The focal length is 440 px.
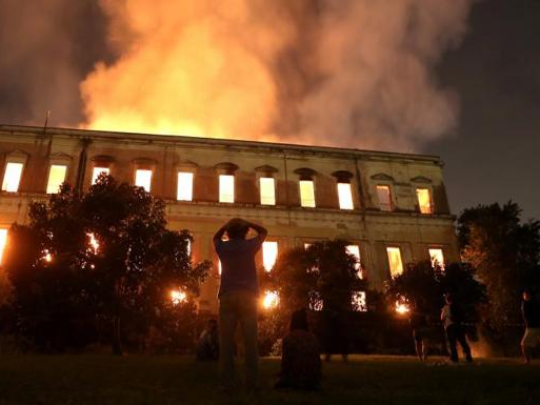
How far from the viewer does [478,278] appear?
31562 millimetres

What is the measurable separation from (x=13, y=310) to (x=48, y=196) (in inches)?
547

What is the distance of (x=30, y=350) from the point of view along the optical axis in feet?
63.4

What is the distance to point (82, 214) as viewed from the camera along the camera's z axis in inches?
728

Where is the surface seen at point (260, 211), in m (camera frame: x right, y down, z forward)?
(-0.72, 0.71, 32.93)

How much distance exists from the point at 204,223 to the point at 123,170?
752 centimetres

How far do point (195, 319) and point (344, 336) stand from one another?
339 inches

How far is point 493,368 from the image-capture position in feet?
32.6

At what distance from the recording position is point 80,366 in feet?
29.2

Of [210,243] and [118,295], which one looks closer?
[118,295]

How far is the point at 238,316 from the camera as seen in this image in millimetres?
6242

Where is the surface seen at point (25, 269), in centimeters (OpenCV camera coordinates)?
(-1012, 279, 1794)

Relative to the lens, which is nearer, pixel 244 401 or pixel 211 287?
pixel 244 401

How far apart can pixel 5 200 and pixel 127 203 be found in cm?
1623

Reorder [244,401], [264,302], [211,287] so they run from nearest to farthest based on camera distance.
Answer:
[244,401], [264,302], [211,287]

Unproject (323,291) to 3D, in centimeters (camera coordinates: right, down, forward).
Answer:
(218, 365, 1806)

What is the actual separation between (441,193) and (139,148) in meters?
24.6

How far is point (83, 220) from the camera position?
18315 mm

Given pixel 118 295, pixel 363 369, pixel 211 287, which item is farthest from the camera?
pixel 211 287

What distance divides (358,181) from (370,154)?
2.80 meters

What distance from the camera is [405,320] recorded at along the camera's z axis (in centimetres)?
2767

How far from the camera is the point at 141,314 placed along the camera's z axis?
18.1 metres
